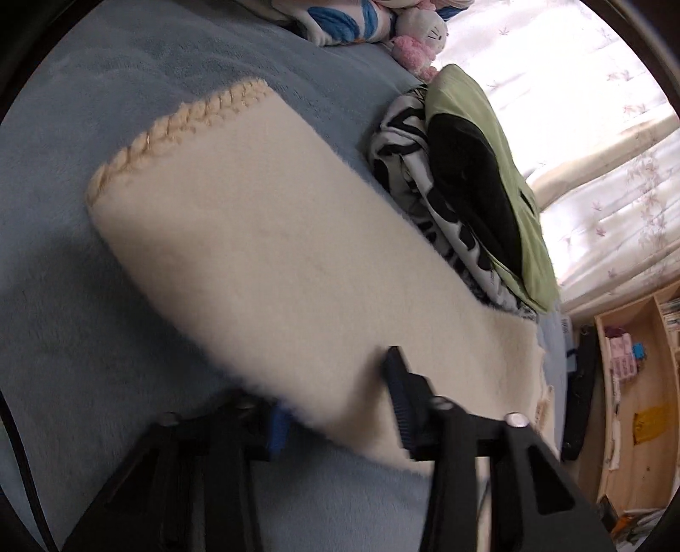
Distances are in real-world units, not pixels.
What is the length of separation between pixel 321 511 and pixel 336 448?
32mm

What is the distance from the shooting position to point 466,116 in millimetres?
178

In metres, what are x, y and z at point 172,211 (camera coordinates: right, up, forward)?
(-0.053, 0.024, 0.068)

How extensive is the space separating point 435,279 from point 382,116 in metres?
0.195

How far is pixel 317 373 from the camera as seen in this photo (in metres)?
0.097

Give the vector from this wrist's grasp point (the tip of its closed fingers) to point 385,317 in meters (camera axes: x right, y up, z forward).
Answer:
(0.024, 0.020, 0.001)

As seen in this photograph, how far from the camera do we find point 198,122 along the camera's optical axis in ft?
0.250

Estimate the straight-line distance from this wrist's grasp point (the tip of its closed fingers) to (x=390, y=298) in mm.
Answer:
42

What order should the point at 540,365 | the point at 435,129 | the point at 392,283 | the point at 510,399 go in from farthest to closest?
1. the point at 540,365
2. the point at 510,399
3. the point at 435,129
4. the point at 392,283

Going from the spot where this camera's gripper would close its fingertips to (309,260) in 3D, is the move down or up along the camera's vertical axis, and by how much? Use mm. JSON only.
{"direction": "up", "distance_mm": 47}

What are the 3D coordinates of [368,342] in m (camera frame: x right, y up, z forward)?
(0.014, -0.025, 0.118)

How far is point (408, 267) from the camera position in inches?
6.45

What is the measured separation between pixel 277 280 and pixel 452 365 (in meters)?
0.141

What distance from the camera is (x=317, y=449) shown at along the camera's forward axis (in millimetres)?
95

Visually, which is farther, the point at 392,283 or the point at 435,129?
the point at 435,129

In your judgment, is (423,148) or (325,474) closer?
(325,474)

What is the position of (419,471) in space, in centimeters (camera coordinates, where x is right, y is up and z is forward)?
(5.0, -11.2, 12.6)

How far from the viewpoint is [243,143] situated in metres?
0.092

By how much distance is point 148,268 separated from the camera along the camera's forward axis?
2.60 inches

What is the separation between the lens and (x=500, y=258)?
9.20 inches

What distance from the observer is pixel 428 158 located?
0.588 feet

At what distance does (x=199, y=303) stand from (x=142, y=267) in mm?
23

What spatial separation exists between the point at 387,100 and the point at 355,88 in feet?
0.219

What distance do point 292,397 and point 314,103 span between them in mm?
210

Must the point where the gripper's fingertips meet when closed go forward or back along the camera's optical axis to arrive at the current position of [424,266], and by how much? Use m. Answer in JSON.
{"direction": "forward", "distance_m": 0.050}

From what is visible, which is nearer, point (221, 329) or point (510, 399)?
point (221, 329)

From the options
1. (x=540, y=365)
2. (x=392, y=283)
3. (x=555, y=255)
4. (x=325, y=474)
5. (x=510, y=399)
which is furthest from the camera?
(x=555, y=255)
